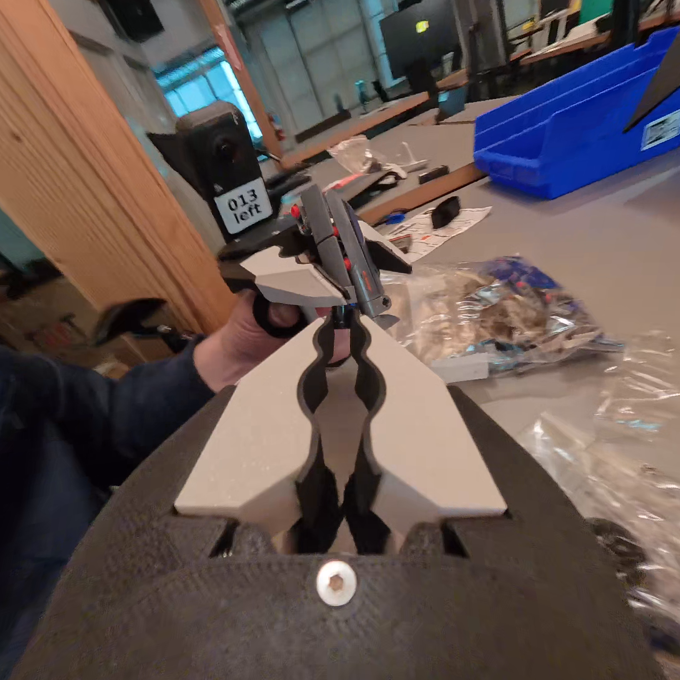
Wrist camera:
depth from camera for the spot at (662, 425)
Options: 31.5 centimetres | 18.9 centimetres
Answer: 18.9 centimetres
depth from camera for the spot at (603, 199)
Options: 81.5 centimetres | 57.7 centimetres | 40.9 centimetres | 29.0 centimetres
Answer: 40.9 centimetres
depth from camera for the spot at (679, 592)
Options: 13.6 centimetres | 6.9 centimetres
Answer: 13.6 centimetres
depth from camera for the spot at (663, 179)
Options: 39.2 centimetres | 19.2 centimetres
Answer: 39.2 centimetres
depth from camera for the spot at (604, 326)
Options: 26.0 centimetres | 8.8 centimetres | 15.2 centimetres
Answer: 26.0 centimetres
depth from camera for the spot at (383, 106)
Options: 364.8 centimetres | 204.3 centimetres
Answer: 204.3 centimetres
